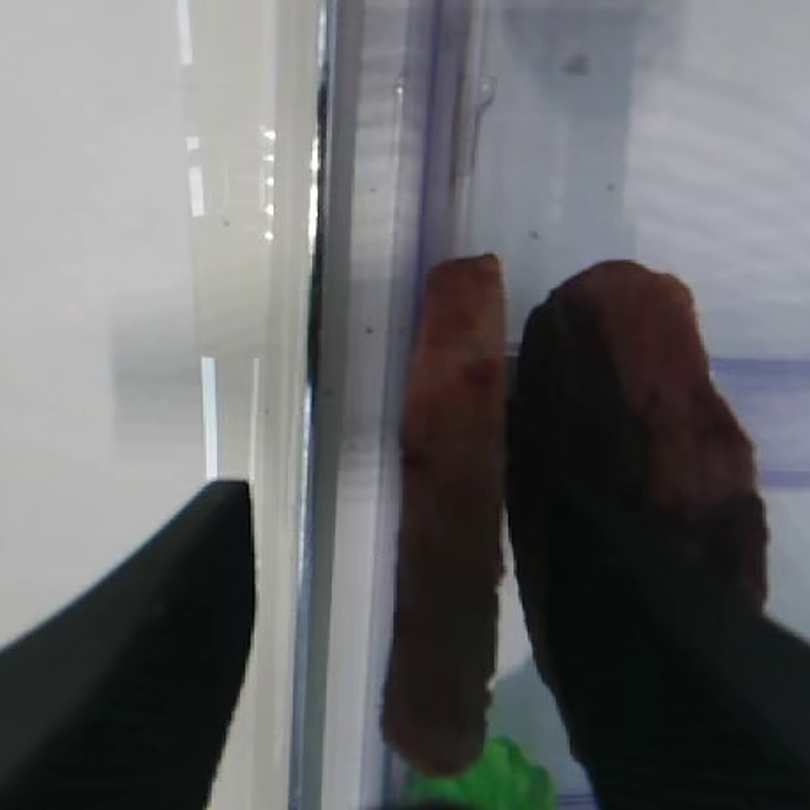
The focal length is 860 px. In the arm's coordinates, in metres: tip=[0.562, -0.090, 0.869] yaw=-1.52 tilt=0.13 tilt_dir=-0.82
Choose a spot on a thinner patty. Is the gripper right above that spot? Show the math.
Thinner patty: at (443, 528)
Spot straight below the gripper: (398, 526)
Offset right in the picture ~ 0.006 m
Offset up in the picture ~ 0.001 m
Picture right, in the arm's axes = (cos(yaw), sin(yaw)) = (cos(-1.52), sin(-1.52)) = (0.051, -0.999)
Picture up, in the arm's axes = (-sin(yaw), cos(yaw)) = (0.999, 0.051)
Move = offset right * picture right + offset up * picture up = 0.006 * (0.051, -0.999) + 0.001 * (0.999, 0.051) = (0.001, -0.006) m
Target = tip + move = (0.562, -0.090) + (0.001, -0.006) = (0.563, -0.096) m
Length of the move = sqrt(0.001**2 + (-0.006)**2) = 0.006 m
Lined up (within 0.02 m)? 0.006 < 0.02, so yes
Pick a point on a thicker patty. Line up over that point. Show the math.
Thicker patty: at (629, 389)
Spot straight below the gripper: (398, 526)
Offset right in the picture ~ 0.033 m
Offset up in the picture ~ 0.019 m
Picture right, in the arm's axes = (cos(yaw), sin(yaw)) = (cos(-1.52), sin(-1.52)) = (0.051, -0.999)
Picture up, in the arm's axes = (-sin(yaw), cos(yaw)) = (0.999, 0.051)
Move = offset right * picture right + offset up * picture up = 0.033 * (0.051, -0.999) + 0.019 * (0.999, 0.051) = (0.021, -0.032) m
Target = tip + move = (0.562, -0.090) + (0.021, -0.032) = (0.583, -0.122) m
Length of the move = sqrt(0.021**2 + (-0.032)**2) = 0.038 m
Lined up before the move (within 0.02 m)? 0.038 >= 0.02, so no
